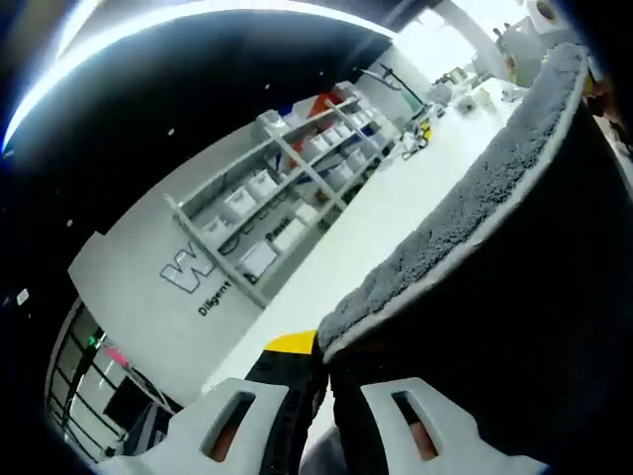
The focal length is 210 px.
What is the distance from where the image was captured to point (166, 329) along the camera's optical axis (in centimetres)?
175.0

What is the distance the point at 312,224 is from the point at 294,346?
2.483 metres

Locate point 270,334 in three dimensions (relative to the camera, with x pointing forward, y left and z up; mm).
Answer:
(586, 153, -304)

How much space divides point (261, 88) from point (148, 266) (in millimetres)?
2975

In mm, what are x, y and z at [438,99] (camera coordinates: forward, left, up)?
(2033, -1592, 1839)

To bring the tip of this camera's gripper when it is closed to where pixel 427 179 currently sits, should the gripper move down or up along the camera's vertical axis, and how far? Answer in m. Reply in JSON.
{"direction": "up", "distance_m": 0.232}

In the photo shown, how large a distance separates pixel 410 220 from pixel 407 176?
36.4 centimetres

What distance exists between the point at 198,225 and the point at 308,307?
2301 millimetres

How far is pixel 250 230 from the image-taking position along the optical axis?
8.709 ft

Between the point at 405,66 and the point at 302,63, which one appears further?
the point at 405,66

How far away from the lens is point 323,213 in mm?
2620

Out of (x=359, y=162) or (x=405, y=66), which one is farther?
(x=405, y=66)

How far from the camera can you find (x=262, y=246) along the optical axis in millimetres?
2294

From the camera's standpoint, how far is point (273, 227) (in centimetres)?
282.5

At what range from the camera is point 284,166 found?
3131 millimetres

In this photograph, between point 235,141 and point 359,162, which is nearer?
point 235,141

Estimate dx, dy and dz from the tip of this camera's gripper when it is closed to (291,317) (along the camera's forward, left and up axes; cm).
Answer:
(46.0, 8.2, -18.7)

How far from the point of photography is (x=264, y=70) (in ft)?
7.401

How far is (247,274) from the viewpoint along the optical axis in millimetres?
2210

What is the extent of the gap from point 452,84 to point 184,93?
3.651m

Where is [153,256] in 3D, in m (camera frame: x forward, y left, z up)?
(1.919, 1.985, -0.241)

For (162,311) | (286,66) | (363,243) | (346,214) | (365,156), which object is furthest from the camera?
(365,156)

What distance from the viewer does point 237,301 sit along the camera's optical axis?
2312 mm

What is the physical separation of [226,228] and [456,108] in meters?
2.189

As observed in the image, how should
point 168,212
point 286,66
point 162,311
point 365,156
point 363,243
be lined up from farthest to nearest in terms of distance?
point 365,156 → point 286,66 → point 168,212 → point 162,311 → point 363,243

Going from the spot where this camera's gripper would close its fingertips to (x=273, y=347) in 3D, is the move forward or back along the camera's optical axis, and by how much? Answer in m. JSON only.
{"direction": "back", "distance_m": 0.037}

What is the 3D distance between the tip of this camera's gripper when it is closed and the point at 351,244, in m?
0.567
